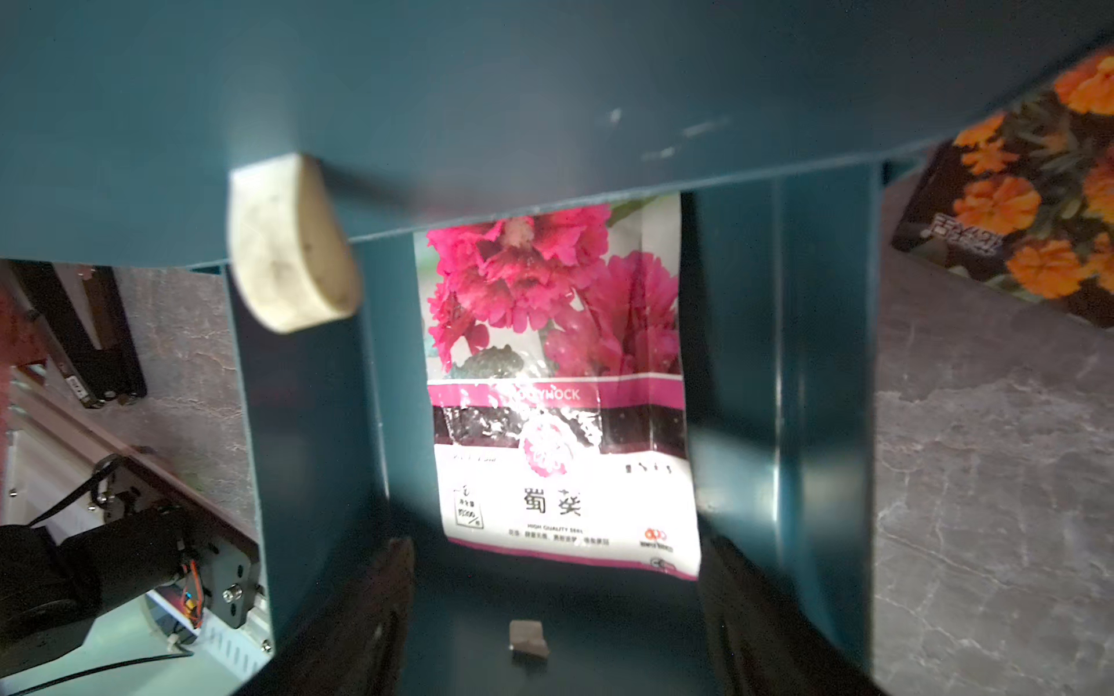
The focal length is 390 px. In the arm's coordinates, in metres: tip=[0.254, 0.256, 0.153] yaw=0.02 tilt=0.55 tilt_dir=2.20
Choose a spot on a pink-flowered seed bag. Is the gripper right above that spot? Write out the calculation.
Pink-flowered seed bag: at (561, 392)
Spot straight below the gripper: (602, 480)
Error right in the image ≈ -0.016 m
Error up in the image ≈ 0.030 m
Image right, in the arm's axes = (cos(yaw), sin(yaw)) = (cos(0.02), sin(0.02)) = (1.000, 0.020)
Image up, in the arm's axes = (-sin(yaw), cos(yaw)) = (-0.020, 1.000)
Move = error right × image right + error up × image up = -0.016 × (1.000, 0.020) + 0.030 × (-0.020, 1.000) = (-0.017, 0.030) m
Target = tip + move = (0.254, 0.256) + (-0.017, 0.030) = (0.237, 0.286) m
Length of the move = √((-0.017)² + 0.030²) = 0.034 m
Lined up (within 0.02 m)? 0.034 ≥ 0.02, so no
